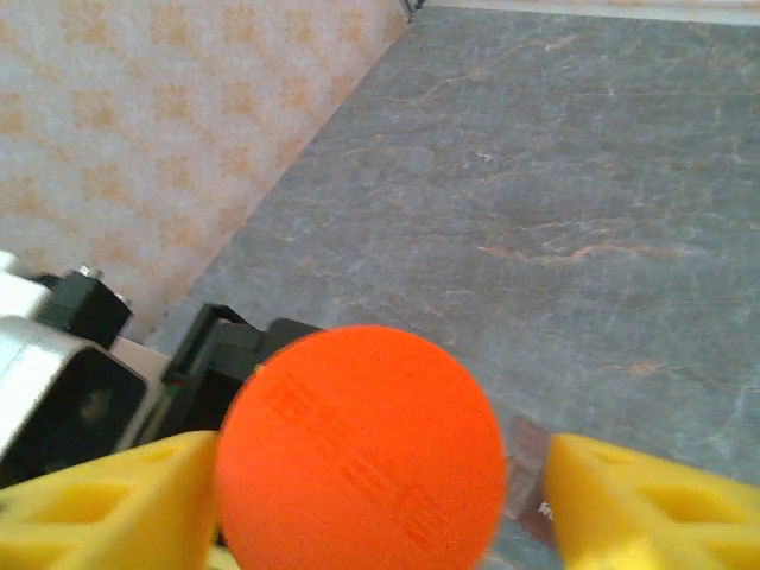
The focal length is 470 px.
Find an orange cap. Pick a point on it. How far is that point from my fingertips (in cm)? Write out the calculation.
Where the fingertips would meet: pixel (386, 455), depth ≈ 9.3 cm
Orange cap: pixel (360, 460), depth ≈ 7.8 cm
Ahead = object depth − fingertip depth = 7.8 − 9.3 = -1.5 cm
Right of the fingertips ≈ -0.4 cm
Down from the fingertips ≈ -0.5 cm
Distance = √(ahead² + right² + down²) = √((-1.5)² + (-0.4)² + (-0.5)²) = 1.6 cm
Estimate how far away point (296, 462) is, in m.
0.077
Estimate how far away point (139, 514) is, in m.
0.063
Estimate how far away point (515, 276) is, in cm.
43.2
